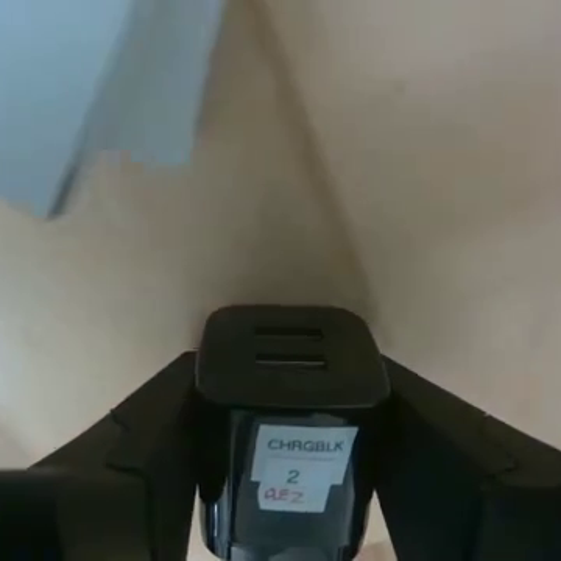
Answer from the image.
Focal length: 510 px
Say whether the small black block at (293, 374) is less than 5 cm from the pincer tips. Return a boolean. true
